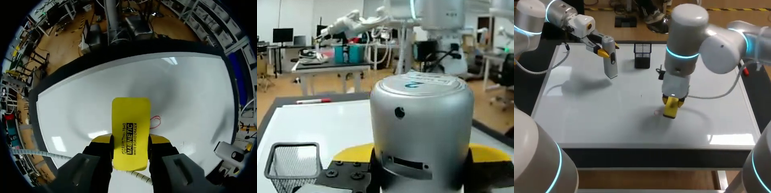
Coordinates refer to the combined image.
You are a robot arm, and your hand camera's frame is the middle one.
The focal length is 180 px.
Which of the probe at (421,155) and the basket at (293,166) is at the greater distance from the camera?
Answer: the basket
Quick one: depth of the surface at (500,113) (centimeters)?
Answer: ~218.1 centimeters
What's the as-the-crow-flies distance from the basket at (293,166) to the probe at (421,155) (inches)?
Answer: ~8.5 inches
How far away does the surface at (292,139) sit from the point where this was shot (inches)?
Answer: ~16.6 inches
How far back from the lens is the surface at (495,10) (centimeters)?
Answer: ~53.8 centimeters
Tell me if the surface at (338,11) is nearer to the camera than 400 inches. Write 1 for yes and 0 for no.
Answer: 1
